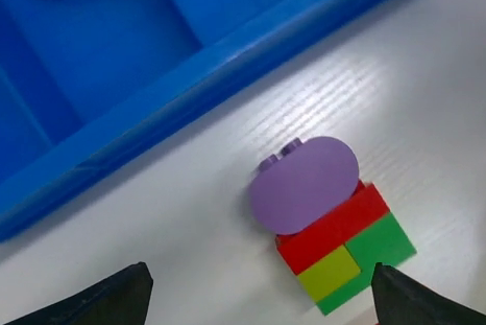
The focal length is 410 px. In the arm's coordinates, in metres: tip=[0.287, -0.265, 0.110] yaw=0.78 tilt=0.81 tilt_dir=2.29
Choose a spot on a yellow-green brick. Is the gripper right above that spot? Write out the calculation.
Yellow-green brick: pixel (335, 270)
Going straight down, the gripper lands at: (257, 239)
Gap right in the image: about 0.043 m
Gap up in the image: about -0.014 m
Image right, in the arm's axes = (cos(yaw), sin(yaw)) = (cos(0.78), sin(0.78)) = (0.711, 0.703)
Image up, in the arm's axes = (-sin(yaw), cos(yaw)) = (-0.703, 0.711)
Move = gap right * image right + gap up * image up = 0.043 * (0.711, 0.703) + (-0.014) * (-0.703, 0.711) = (0.040, 0.020) m
New position = tip + move = (0.287, -0.265) + (0.040, 0.020) = (0.327, -0.245) m
Distance to move = sqrt(0.040^2 + 0.020^2) = 0.045 m
Lined up (within 0.02 m)? 0.045 >= 0.02, so no
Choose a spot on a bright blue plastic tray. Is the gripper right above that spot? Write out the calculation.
Bright blue plastic tray: pixel (67, 79)
Going straight down, the gripper lands at: (257, 239)
Gap right in the image: about -0.107 m
Gap up in the image: about 0.094 m
Image right, in the arm's axes = (cos(yaw), sin(yaw)) = (cos(0.78), sin(0.78)) = (0.711, 0.703)
Image up, in the arm's axes = (-sin(yaw), cos(yaw)) = (-0.703, 0.711)
Move = gap right * image right + gap up * image up = -0.107 * (0.711, 0.703) + 0.094 * (-0.703, 0.711) = (-0.142, -0.008) m
New position = tip + move = (0.287, -0.265) + (-0.142, -0.008) = (0.145, -0.273) m
Distance to move = sqrt((-0.142)^2 + (-0.008)^2) = 0.142 m
Lined up (within 0.02 m)? 0.142 >= 0.02, so no
